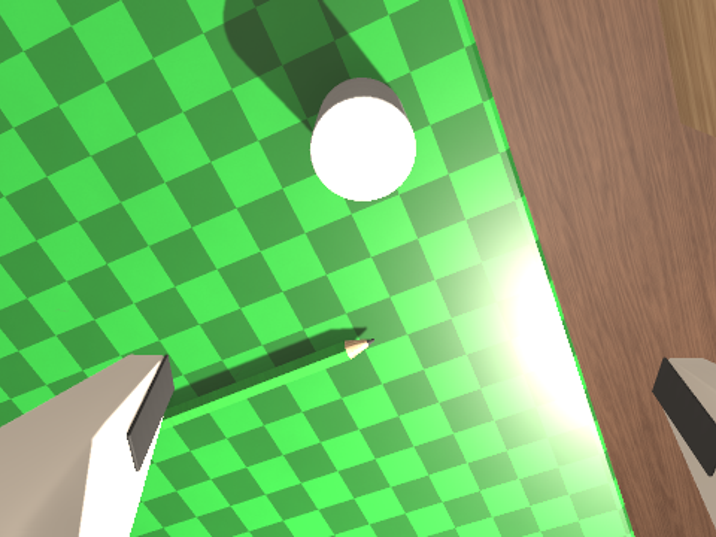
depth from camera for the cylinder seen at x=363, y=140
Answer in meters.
Around 0.183 meters.
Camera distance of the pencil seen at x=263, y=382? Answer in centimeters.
It's about 26.7 centimeters away.
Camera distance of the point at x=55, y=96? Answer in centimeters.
I'd estimate 22.0 centimeters.
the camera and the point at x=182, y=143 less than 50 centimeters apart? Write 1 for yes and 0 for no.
1
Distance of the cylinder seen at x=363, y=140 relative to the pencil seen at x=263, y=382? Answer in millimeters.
Best guess: 134 millimeters.
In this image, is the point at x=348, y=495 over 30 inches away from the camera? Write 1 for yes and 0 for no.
0
